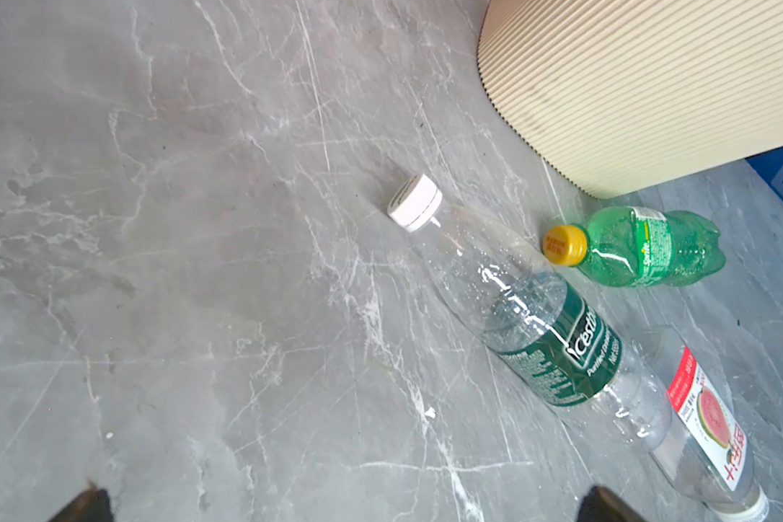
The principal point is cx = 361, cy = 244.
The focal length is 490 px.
Determine the 3D coordinates of the green plastic bottle in the camera frame, defined as x right, y down, z forward, and express them in centimeters.
(22.4, 0.5, 37.7)
If the gripper had to move its fingertip point to the red label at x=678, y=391, what x, y, z displacement in centimeters along the camera axes (x right, y down, z forward) would that be?
(24.8, 5.4, 26.7)
